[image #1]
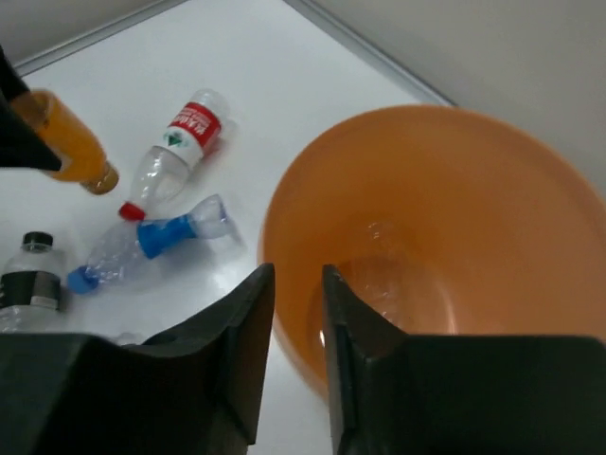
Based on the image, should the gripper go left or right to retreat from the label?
right
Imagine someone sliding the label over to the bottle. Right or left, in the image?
right
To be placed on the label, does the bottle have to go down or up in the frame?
down
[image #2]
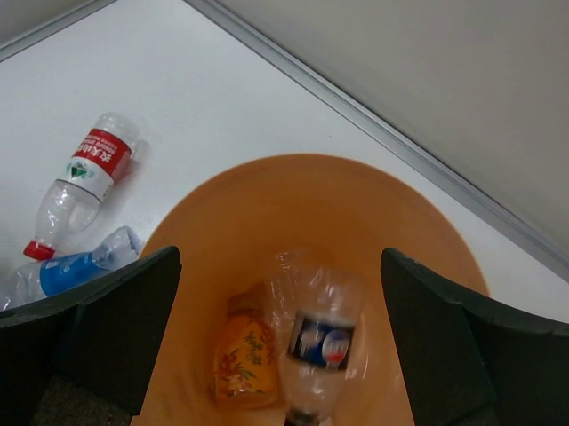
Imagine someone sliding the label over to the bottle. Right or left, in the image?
left
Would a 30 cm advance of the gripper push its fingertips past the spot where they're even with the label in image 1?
Yes
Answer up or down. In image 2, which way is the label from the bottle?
down
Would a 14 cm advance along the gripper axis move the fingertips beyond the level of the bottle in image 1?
No
